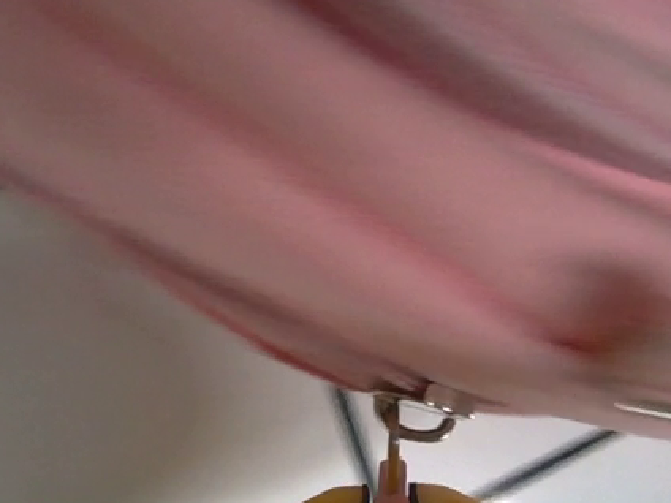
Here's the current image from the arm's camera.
[request] camera to the spot at pixel (557, 231) distance pls
[reply] 143 mm
[request] how far is it the spot at pixel (290, 181) to the spot at pixel (557, 231)
[reply] 63 mm
[request] If I'm looking through this camera, how far away is the spot at pixel (519, 109)?
[reply] 142 mm
[request] What depth does the camera see the spot at pixel (290, 181) at?
[reply] 128 mm
[request] What's the distance from my viewpoint to the spot at pixel (440, 260)?
[reply] 135 mm
[request] Tell me how far into the scene the spot at pixel (30, 174) sits, measured from the camera.
[reply] 122 mm
[request] Is the spot at pixel (26, 203) in excess of 300 mm from the lens?
[reply] No
